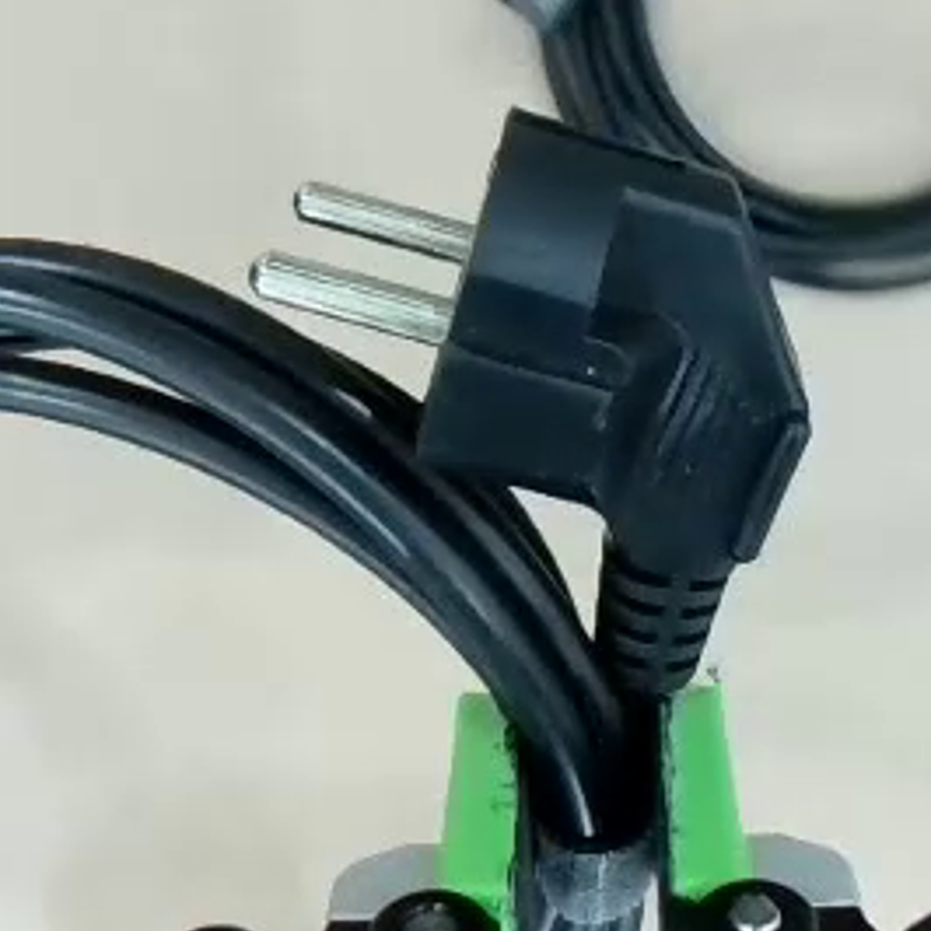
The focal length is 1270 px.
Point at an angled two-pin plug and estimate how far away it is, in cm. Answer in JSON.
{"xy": [614, 376], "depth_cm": 10.9}
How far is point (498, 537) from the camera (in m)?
0.126
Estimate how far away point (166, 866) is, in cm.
37.1
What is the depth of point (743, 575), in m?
0.345
